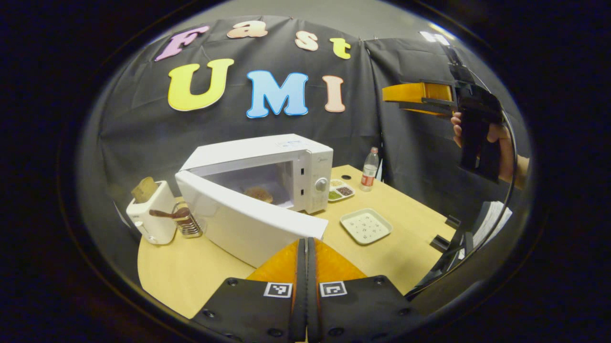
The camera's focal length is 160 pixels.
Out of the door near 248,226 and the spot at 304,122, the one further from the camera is the spot at 304,122.
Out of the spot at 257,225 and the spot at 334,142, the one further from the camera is the spot at 334,142.
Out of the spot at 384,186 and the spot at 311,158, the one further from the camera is the spot at 384,186.
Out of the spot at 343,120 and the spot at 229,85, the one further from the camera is the spot at 343,120.
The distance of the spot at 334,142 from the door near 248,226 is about 93.5cm.
